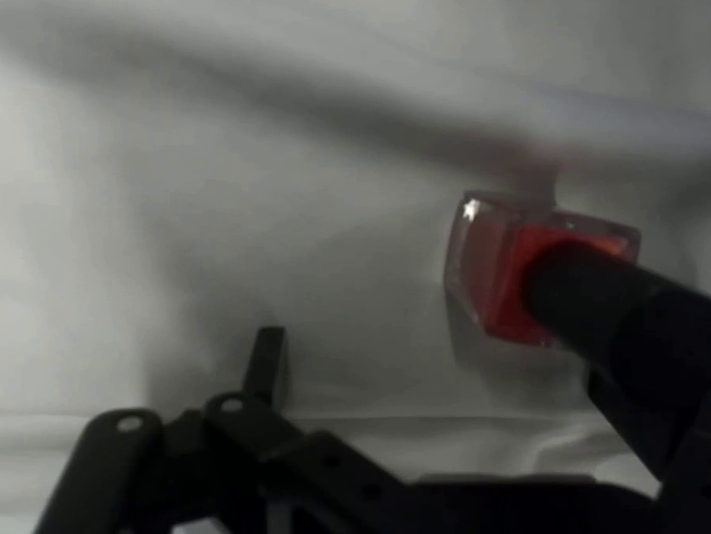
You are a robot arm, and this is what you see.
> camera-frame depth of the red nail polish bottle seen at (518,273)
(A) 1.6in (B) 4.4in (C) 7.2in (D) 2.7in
(B) 4.4in
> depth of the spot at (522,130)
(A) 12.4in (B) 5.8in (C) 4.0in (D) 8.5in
(B) 5.8in
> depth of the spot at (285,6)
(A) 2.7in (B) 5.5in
(B) 5.5in
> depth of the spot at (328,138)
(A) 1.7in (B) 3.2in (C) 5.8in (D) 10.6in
(C) 5.8in
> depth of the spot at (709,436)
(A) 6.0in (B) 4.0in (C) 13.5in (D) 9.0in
(B) 4.0in
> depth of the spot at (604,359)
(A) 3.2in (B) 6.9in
(A) 3.2in
